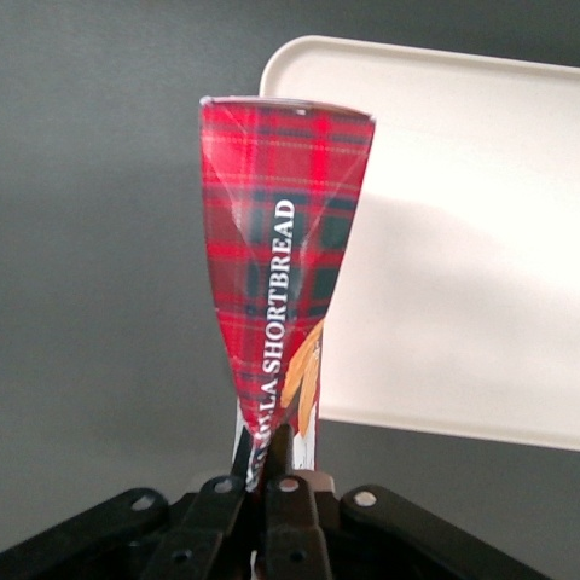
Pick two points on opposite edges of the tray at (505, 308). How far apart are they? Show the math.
Real span ~ 27.0 cm
Edges: (451, 434), (496, 59)
Apparent span = sqrt((496 - 451)**2 + (434 - 59)**2) = 378 px
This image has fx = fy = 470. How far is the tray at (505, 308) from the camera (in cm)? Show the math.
Depth = focal length * real span / apparent span = 470 * 27.0 / 378 = 33.6 cm
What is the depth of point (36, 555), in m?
0.092
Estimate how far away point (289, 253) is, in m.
0.109
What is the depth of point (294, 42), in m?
0.301
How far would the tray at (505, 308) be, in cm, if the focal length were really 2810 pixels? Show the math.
Depth = focal length * real span / apparent span = 2810 * 27.0 / 378 = 200.7 cm
